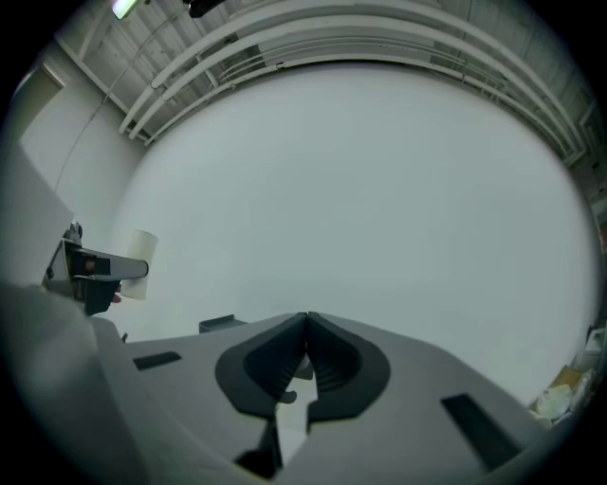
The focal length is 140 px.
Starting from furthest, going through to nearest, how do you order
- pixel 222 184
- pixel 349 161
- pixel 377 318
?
pixel 222 184
pixel 349 161
pixel 377 318

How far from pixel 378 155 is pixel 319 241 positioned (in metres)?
0.230

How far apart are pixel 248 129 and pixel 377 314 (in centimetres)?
66.4

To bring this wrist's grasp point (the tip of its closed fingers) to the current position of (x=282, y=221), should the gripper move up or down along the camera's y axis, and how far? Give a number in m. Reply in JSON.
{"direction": "up", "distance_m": 0.093}

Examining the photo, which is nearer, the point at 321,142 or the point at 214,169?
the point at 321,142

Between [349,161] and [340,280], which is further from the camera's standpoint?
[349,161]

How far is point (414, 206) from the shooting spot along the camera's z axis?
0.218 metres

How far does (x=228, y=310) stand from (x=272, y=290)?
11.0 centimetres

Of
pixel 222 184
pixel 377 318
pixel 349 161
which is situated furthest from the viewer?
pixel 222 184

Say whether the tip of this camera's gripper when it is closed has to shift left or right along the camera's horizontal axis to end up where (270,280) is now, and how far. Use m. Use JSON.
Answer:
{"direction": "left", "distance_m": 0.055}

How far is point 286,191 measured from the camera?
0.289 m

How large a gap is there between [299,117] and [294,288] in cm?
50.3

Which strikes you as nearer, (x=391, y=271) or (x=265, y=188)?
(x=391, y=271)

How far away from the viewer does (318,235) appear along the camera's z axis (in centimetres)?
24.7

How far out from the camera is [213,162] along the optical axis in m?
0.414

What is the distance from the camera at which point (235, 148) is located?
0.405 metres

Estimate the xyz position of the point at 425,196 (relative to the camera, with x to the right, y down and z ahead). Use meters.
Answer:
(0.226, -0.085, 0.217)

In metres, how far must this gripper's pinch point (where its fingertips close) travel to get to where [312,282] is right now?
0.124

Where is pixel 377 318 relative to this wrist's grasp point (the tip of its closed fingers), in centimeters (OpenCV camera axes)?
(11.8, 6.5, 8.4)

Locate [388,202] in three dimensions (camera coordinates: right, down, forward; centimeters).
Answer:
(14.9, -7.1, 23.2)

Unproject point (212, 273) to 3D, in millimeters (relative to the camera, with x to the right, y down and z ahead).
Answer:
(-205, 70, 282)

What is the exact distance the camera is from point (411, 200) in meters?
0.223

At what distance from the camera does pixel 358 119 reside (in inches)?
12.54

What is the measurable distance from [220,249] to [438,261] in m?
0.424

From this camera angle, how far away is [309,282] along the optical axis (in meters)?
0.230

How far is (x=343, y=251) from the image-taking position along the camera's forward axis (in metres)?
0.229

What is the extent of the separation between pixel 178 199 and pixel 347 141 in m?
0.581
